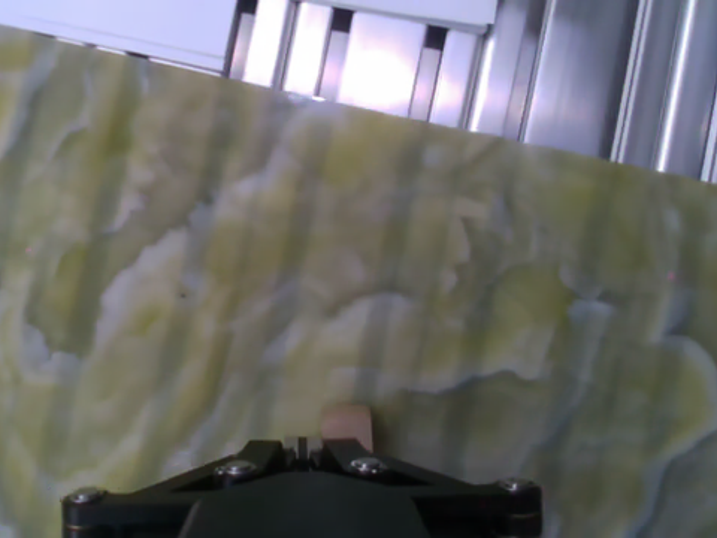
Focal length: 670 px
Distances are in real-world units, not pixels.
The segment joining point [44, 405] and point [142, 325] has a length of 2.0 in.
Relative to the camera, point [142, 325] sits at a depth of 10.7 in.
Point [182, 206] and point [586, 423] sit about 7.4 in from each other.
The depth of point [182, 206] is 10.8 in.
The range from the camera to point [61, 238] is 10.6 in.
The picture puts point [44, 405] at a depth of 10.5 in.
